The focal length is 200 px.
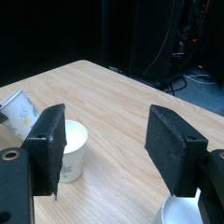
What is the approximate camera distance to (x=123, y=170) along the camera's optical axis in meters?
0.35

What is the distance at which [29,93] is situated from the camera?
1.760 feet

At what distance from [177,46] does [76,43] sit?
918 mm

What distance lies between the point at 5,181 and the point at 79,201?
0.878 feet

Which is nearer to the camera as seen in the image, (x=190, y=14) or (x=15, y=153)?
(x=15, y=153)

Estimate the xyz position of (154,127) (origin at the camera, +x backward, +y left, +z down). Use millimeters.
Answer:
(-98, -19, 7)

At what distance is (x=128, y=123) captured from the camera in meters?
0.45

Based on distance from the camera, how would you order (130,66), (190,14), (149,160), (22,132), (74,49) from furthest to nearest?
(190,14)
(130,66)
(74,49)
(149,160)
(22,132)

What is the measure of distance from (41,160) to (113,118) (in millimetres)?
394

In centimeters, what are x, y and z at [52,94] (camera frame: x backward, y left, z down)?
(-53.6, 16.2, -4.7)

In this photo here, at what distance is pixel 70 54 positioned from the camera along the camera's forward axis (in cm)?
143.4

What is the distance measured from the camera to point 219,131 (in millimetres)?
451

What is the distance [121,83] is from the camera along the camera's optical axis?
23.94 inches

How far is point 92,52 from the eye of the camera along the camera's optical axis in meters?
1.64

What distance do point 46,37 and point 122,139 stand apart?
1.03m

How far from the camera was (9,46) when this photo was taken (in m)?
1.03

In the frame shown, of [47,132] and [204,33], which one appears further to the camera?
[204,33]
